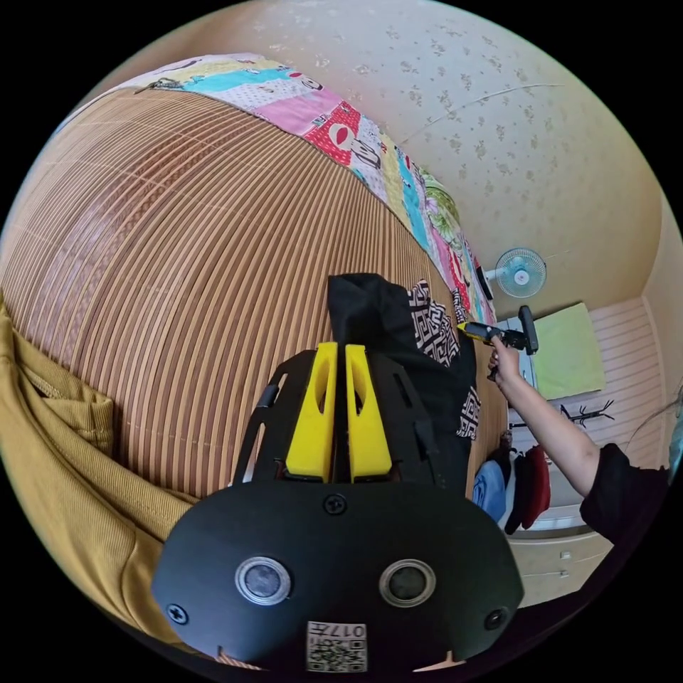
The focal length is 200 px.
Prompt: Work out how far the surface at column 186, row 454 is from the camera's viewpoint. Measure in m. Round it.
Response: 0.10 m

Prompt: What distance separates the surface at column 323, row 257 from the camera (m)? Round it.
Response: 0.21 m

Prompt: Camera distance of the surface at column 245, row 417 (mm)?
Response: 133 mm

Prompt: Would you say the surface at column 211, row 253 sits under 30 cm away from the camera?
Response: yes

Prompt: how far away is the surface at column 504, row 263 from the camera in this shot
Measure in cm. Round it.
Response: 105 cm

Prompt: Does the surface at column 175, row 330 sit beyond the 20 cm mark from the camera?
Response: no

